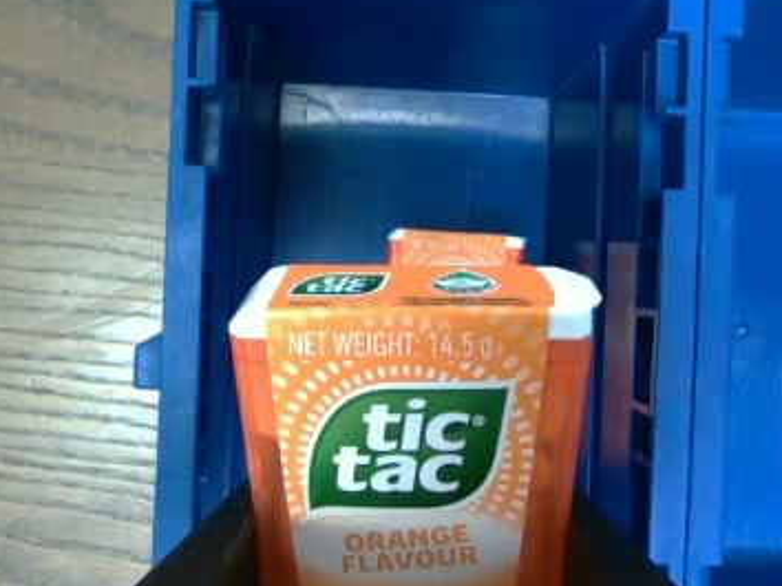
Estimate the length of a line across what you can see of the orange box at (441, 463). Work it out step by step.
Real span ≈ 3.6 cm
Edge pixels: (248, 463), (575, 463)
Span in the image = 575 - 248 = 327 px
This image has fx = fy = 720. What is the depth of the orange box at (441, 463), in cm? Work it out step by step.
Depth = focal length × real span / span in the image = 720 × 3.6 / 327 = 7.9 cm
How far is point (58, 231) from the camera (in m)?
0.211
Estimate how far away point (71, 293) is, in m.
0.211
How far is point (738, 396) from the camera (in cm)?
21.4
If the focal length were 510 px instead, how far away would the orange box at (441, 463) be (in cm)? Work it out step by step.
Depth = focal length × real span / span in the image = 510 × 3.6 / 327 = 5.6 cm
